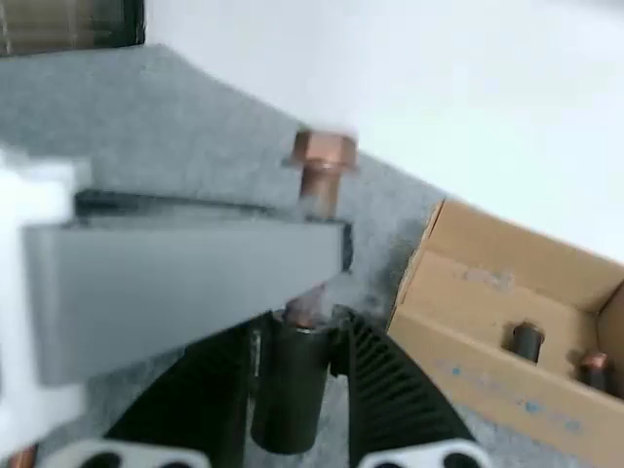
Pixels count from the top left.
Prompt: Please estimate how far the dark sleeve at (288, 385) lies from the surface at (583, 204). Give it in centimeters. Round it.
Response: about 40 cm

Prompt: Which one is more in the foreground, the dark sleeve at (288, 385) or the surface at (384, 441)?
Response: the surface at (384, 441)

Prompt: Check which of the surface at (160, 400) and the surface at (583, 204) is farther from the camera.
Response: the surface at (583, 204)

